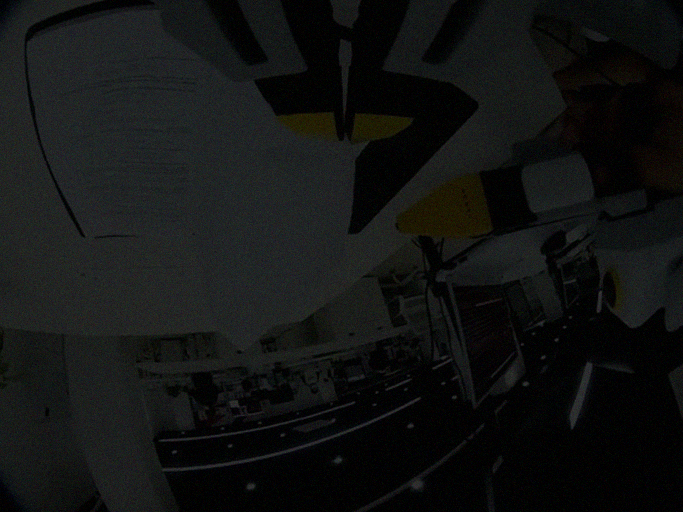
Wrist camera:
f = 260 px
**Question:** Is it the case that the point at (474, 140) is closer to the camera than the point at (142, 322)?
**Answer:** Yes

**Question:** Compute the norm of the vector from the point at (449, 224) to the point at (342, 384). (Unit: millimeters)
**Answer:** 6211

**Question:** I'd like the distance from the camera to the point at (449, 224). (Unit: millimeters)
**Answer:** 118

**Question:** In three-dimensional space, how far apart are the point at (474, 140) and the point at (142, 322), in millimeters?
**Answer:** 958

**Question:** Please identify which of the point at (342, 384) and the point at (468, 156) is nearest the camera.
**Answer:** point at (468, 156)

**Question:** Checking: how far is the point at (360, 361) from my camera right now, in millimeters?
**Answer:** 5667

